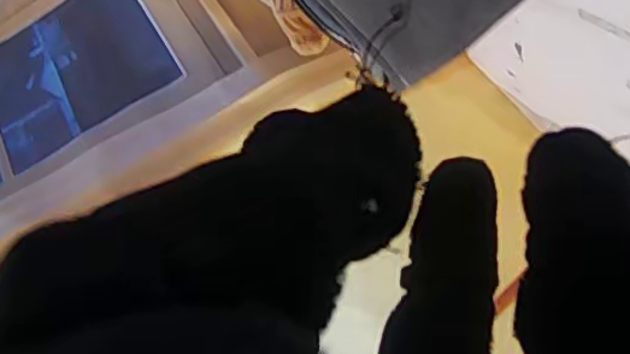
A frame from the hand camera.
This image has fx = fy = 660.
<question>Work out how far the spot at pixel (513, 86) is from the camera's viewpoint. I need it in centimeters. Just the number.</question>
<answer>61.3</answer>
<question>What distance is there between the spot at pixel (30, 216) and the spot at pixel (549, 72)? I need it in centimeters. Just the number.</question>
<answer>53.1</answer>
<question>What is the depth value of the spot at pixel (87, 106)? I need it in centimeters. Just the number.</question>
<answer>75.1</answer>
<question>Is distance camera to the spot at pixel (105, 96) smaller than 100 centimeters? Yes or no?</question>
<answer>Yes</answer>
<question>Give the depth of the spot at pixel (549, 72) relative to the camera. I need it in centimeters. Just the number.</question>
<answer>52.0</answer>
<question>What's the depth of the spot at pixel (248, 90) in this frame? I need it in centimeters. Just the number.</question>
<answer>71.1</answer>
